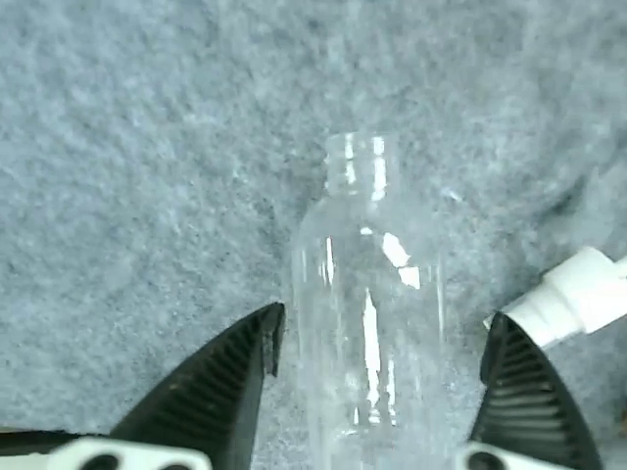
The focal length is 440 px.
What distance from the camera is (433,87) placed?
5.19 inches

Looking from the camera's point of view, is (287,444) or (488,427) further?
(287,444)

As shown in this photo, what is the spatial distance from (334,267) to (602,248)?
0.092 meters

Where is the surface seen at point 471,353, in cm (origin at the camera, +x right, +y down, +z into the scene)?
(5.2, 4.2, 15.7)

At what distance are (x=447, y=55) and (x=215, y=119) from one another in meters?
0.070

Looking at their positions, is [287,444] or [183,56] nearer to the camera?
[183,56]

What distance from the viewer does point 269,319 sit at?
4.53 inches

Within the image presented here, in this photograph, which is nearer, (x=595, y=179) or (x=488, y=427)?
(x=488, y=427)

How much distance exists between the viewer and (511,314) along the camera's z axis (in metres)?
0.143

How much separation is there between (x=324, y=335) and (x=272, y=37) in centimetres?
9.0

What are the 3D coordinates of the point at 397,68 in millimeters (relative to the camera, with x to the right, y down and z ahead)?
(21, -49, 129)

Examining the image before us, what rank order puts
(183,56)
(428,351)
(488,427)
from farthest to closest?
(428,351) > (183,56) > (488,427)

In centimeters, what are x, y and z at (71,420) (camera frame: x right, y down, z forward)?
(-8.9, 6.5, 15.5)

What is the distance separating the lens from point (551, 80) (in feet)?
0.438

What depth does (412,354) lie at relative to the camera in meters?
0.146

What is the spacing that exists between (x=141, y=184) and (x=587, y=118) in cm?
13.8

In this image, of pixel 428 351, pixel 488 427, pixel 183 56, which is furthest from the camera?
pixel 428 351

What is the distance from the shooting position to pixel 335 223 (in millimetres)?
139

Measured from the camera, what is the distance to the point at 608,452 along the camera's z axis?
0.173 m

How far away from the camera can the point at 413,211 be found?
14.1 cm

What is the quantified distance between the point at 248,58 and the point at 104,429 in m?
0.135

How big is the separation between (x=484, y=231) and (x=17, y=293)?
0.152m

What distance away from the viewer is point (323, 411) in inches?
5.91
